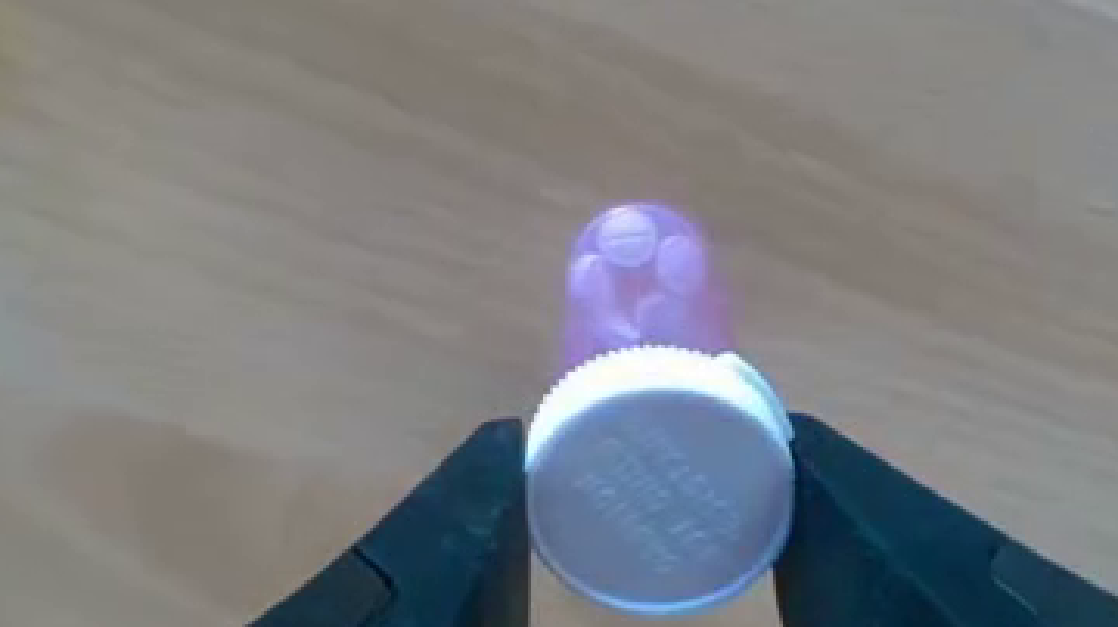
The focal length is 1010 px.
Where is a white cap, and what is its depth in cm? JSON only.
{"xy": [659, 467], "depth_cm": 9.0}
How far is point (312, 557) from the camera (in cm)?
17.7
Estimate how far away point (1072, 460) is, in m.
0.183
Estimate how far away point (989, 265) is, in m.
0.175
